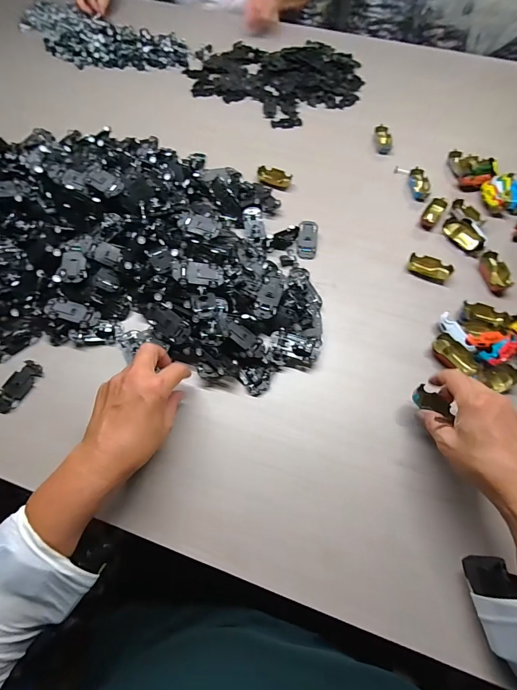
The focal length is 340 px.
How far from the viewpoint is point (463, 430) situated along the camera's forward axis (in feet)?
1.043

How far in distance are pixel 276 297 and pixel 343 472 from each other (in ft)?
0.749

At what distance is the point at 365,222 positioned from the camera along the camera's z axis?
22.47 inches

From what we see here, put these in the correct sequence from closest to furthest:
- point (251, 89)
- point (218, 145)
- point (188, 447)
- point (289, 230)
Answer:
1. point (188, 447)
2. point (289, 230)
3. point (218, 145)
4. point (251, 89)

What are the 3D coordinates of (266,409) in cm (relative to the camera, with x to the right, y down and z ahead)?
(1.1, 8.0, 41.7)

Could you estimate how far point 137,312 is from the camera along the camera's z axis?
0.474 metres

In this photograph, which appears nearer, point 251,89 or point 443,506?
point 443,506

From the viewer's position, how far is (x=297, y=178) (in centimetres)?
60.4

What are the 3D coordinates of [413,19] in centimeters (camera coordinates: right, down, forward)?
(74.3, -155.9, 161.3)

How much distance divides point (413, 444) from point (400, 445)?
0.014m

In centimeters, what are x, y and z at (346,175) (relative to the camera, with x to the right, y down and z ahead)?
(16.2, -31.1, 61.6)

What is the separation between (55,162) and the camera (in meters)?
0.486

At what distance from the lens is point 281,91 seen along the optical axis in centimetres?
73.2

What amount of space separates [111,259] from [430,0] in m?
2.174

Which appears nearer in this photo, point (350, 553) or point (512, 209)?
point (350, 553)

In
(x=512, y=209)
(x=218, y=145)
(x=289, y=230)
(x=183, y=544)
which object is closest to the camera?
(x=183, y=544)

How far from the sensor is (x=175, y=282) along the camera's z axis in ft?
1.417

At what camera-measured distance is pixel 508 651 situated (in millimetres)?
279

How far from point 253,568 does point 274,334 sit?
0.859 feet

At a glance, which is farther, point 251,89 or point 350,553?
point 251,89

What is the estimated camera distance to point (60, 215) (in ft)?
1.604

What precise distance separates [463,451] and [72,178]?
585 mm

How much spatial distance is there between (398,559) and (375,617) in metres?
0.056
